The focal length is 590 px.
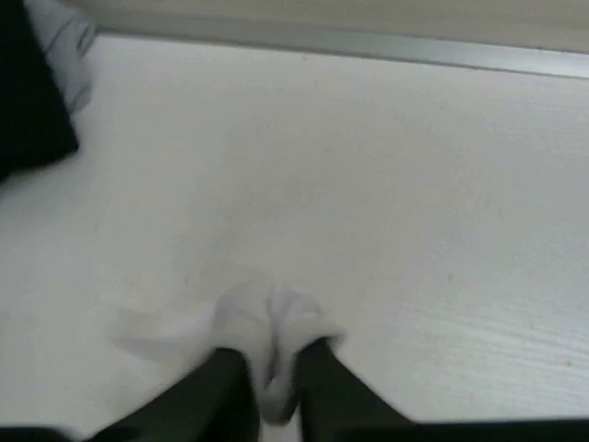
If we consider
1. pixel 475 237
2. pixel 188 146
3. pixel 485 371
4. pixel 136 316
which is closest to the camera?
pixel 485 371

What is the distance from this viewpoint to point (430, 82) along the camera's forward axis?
456mm

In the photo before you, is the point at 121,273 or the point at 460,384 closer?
the point at 460,384

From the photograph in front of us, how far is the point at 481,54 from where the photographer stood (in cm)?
45.3

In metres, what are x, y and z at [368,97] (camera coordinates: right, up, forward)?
(0.058, 0.096, 0.462)

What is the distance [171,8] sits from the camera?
0.521m

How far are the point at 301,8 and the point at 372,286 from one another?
240mm

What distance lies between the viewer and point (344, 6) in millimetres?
478

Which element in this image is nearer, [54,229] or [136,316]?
[136,316]

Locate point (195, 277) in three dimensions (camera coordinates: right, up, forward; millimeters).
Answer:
(-75, -43, 445)

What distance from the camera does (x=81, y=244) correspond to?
47.2 cm

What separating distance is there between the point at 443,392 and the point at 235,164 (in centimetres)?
23.1

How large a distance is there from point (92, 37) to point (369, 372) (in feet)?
1.213

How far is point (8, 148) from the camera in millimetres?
462

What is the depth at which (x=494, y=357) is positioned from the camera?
38.9 centimetres

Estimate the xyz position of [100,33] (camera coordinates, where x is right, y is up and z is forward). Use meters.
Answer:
(-0.173, 0.167, 0.528)

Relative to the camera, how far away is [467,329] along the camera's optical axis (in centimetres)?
39.7

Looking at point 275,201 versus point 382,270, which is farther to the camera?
point 275,201

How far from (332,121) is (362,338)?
0.170 meters

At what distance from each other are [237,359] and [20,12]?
462 millimetres

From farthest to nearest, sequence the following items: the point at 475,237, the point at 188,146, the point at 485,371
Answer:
the point at 188,146, the point at 475,237, the point at 485,371

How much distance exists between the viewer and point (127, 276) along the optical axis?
0.456 metres

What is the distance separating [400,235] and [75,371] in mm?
266
